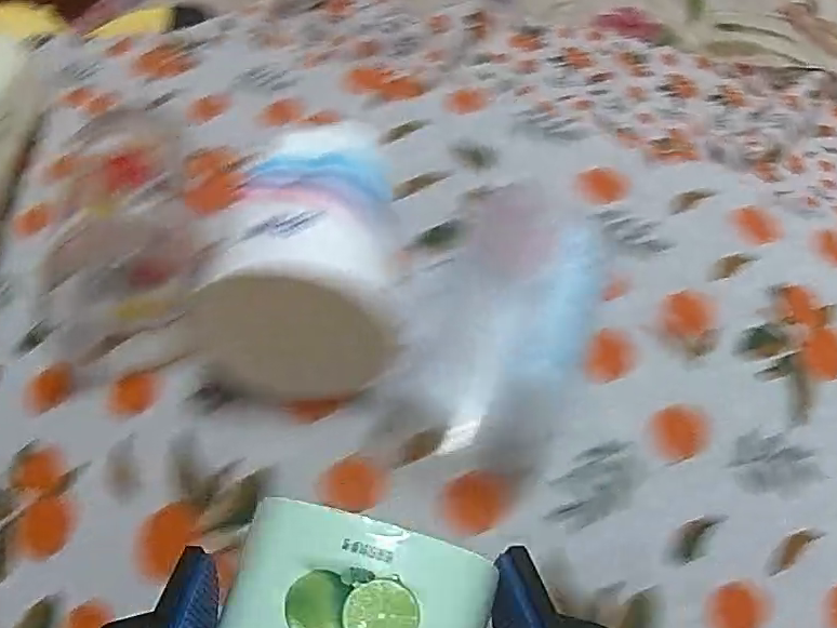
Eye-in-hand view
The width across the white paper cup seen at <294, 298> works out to 58 millimeters.
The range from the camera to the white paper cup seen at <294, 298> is 198 millimeters.
